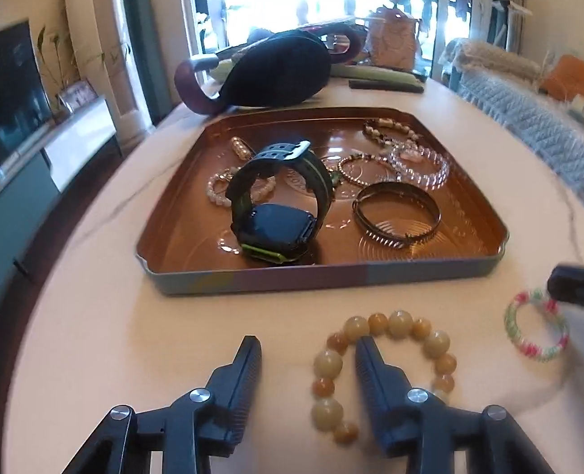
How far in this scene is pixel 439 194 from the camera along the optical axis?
20.9 cm

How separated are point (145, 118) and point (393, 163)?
1789mm

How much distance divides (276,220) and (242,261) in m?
0.033

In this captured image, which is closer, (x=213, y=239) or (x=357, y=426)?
(x=357, y=426)

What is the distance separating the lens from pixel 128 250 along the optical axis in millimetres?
192

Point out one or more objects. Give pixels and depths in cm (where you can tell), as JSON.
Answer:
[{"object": "copper tray", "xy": [324, 276], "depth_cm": 14.5}, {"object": "black-green watch", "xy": [279, 204]}, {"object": "metal bangle", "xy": [396, 213]}, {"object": "yellow stone-bead bracelet", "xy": [389, 361]}, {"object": "black bag", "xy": [270, 74], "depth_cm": 32.4}]

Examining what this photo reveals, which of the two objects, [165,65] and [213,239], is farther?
[165,65]

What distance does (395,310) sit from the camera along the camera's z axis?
5.42 inches

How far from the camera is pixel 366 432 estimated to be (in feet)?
0.309

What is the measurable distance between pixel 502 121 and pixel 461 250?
1.248m

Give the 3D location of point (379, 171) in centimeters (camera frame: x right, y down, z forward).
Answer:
(7.7, -6.0, 23.6)

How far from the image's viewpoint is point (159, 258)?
0.178 meters

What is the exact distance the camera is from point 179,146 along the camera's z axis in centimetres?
32.1

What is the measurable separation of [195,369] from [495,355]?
160 millimetres

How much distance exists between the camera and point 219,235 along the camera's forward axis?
191 millimetres

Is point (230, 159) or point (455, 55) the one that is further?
point (455, 55)

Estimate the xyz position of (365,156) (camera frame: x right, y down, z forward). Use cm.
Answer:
(7.0, -7.9, 25.5)

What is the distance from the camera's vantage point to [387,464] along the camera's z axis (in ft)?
0.269
